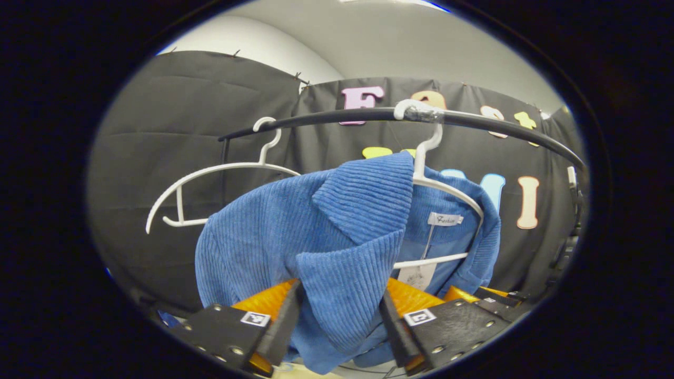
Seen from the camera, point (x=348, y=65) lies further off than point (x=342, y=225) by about 191.3 centimeters.
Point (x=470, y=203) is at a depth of 16.6 centimeters.
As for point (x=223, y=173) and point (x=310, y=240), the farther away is point (x=223, y=173).
